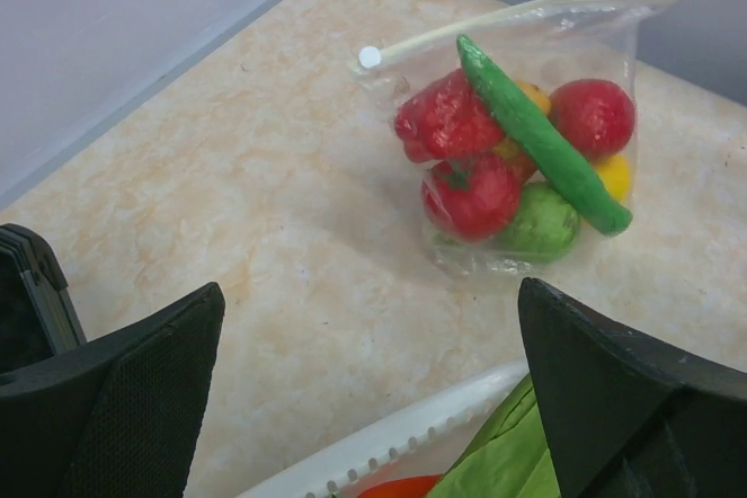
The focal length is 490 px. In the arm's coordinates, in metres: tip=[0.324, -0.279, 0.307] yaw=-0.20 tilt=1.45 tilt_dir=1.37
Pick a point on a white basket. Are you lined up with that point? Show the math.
White basket: pixel (414, 442)
Going straight down, the gripper lands at: (375, 448)
Error right in the image: about 0.021 m
Error up in the image: about -0.019 m
Image right, in the arm's axes = (cos(yaw), sin(yaw)) = (cos(-0.20), sin(-0.20)) = (0.980, -0.199)
Image up, in the arm's axes = (-sin(yaw), cos(yaw)) = (0.199, 0.980)
Move = error right * image right + error up * image up = 0.021 * (0.980, -0.199) + (-0.019) * (0.199, 0.980) = (0.017, -0.023) m
Target = tip + move = (0.324, -0.279) + (0.017, -0.023) = (0.341, -0.302) m
Length of the move = sqrt(0.017^2 + (-0.023)^2) = 0.029 m
Lined up (within 0.02 m)? 0.029 >= 0.02, so no
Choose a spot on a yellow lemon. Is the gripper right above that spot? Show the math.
Yellow lemon: pixel (613, 170)
Going straight down, the gripper lands at: (375, 448)
Error right in the image: about 0.189 m
Error up in the image: about 0.185 m
Image right, in the arm's axes = (cos(yaw), sin(yaw)) = (cos(-0.20), sin(-0.20)) = (0.980, -0.199)
Image up, in the arm's axes = (-sin(yaw), cos(yaw)) = (0.199, 0.980)
Move = error right * image right + error up * image up = 0.189 * (0.980, -0.199) + 0.185 * (0.199, 0.980) = (0.222, 0.144) m
Target = tip + move = (0.324, -0.279) + (0.222, 0.144) = (0.546, -0.135) m
Length of the move = sqrt(0.222^2 + 0.144^2) = 0.265 m
Lined up (within 0.02 m)? 0.265 >= 0.02, so no
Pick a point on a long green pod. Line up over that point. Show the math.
Long green pod: pixel (570, 174)
Going straight down, the gripper lands at: (375, 448)
Error right in the image: about 0.143 m
Error up in the image: about 0.165 m
Image right, in the arm's axes = (cos(yaw), sin(yaw)) = (cos(-0.20), sin(-0.20)) = (0.980, -0.199)
Image up, in the arm's axes = (-sin(yaw), cos(yaw)) = (0.199, 0.980)
Move = error right * image right + error up * image up = 0.143 * (0.980, -0.199) + 0.165 * (0.199, 0.980) = (0.173, 0.133) m
Target = tip + move = (0.324, -0.279) + (0.173, 0.133) = (0.497, -0.146) m
Length of the move = sqrt(0.173^2 + 0.133^2) = 0.218 m
Lined up before moving (within 0.02 m)? 0.218 >= 0.02, so no
